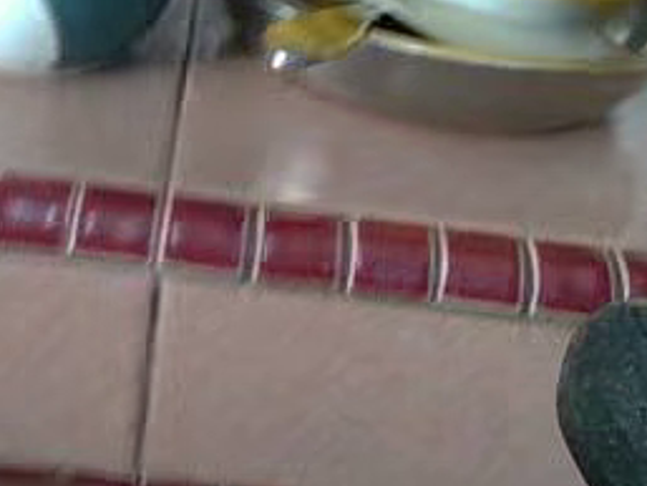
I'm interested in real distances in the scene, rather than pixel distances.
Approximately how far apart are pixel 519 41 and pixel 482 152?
0.097 feet

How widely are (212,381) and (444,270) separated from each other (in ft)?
0.19

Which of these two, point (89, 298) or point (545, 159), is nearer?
point (89, 298)

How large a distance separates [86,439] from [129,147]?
7.1 cm

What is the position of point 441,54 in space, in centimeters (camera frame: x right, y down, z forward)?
(2.7, -4.4, 24.1)

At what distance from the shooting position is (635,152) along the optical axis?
278mm

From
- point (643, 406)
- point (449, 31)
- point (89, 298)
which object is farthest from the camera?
point (449, 31)

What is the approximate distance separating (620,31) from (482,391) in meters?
0.10

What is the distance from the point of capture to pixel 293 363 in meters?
0.23

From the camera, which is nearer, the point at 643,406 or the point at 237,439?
the point at 643,406

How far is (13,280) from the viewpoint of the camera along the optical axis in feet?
0.69

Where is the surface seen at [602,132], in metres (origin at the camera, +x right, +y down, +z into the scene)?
(0.074, -0.030, 0.283)

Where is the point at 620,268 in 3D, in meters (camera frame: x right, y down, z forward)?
(0.065, 0.006, 0.234)

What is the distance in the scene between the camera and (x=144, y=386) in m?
0.23

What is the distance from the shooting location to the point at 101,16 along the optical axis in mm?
239

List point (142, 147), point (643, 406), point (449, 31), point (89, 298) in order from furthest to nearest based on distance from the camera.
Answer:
point (449, 31) > point (142, 147) > point (89, 298) > point (643, 406)

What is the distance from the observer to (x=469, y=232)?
0.23 m

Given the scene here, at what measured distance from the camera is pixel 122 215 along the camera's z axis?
0.21m

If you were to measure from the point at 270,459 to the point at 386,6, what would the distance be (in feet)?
0.38

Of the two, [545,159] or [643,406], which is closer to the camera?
[643,406]

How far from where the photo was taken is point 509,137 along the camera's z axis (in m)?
0.27

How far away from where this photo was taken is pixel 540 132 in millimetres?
271

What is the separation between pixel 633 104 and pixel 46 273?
7.10 inches
